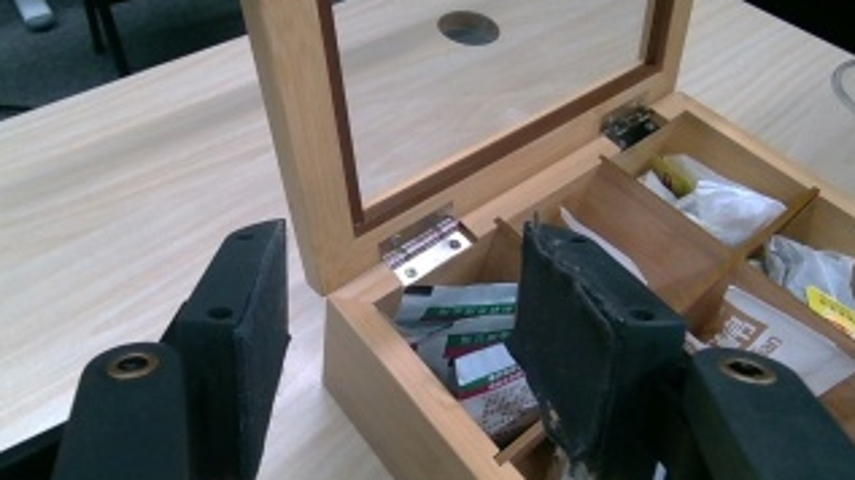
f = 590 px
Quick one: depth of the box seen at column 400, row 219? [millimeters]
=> Looks like 224 millimeters.
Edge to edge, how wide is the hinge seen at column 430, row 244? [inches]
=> My estimate is 0.7 inches.
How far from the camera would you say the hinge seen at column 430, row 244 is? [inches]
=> 9.2 inches from the camera.
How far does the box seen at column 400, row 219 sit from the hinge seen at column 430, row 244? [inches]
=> The distance is about 0.7 inches.
